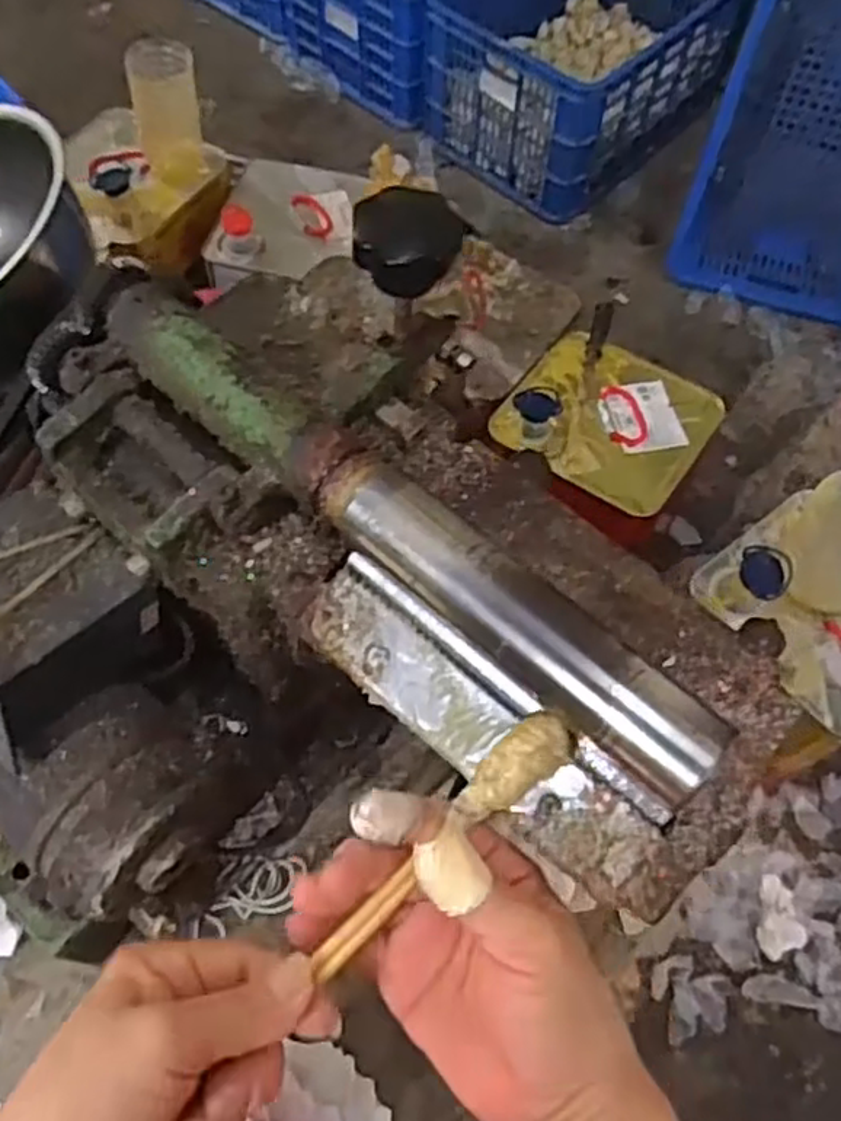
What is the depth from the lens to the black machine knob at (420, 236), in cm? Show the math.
Edges: (352, 234), (473, 234)
Physical size across the view ≈ 4.7 cm
Size in the image = 473 - 352 = 121 px
Focal length ≈ 880 px
Depth = focal length × physical size / size in the image = 880 × 4.7 / 121 = 34.2 cm
